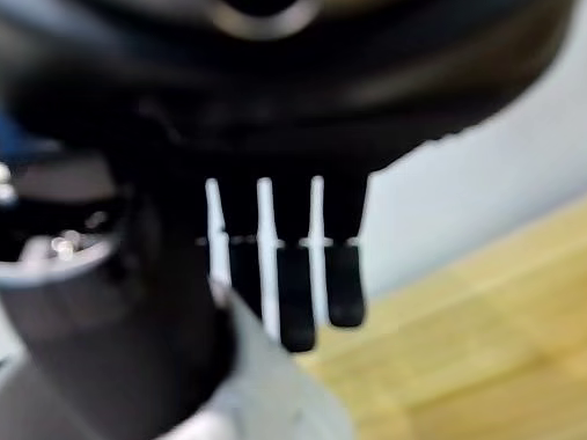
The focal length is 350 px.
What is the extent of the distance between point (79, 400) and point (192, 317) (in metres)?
0.026

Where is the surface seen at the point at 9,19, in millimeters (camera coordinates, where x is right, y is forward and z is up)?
(-36, 45, 25)

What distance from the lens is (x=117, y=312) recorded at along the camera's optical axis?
58 millimetres

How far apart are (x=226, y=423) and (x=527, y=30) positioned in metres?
0.078

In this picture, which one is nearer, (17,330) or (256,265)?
(17,330)

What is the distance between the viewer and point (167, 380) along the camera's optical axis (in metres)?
0.068

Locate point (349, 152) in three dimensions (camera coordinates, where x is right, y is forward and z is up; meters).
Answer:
(0.011, 0.072, 0.013)

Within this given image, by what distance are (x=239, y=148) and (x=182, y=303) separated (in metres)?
0.032

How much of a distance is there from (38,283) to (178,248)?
0.023 m

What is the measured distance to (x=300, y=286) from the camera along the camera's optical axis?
0.408ft

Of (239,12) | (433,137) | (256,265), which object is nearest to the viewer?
(239,12)

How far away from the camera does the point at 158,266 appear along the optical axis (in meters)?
0.061

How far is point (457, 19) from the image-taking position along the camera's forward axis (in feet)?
0.158

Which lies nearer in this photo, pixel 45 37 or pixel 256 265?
pixel 45 37

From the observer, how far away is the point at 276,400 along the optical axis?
0.243ft

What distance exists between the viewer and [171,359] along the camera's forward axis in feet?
0.223

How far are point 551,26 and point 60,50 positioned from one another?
0.225ft

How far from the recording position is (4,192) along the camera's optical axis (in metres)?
0.062

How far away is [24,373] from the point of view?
0.078 m

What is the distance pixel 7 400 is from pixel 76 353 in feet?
0.106

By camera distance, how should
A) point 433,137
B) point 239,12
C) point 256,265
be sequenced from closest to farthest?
point 239,12 → point 433,137 → point 256,265

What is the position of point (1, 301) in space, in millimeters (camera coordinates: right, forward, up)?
(-51, 59, -14)

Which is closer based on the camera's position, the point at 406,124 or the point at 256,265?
the point at 406,124
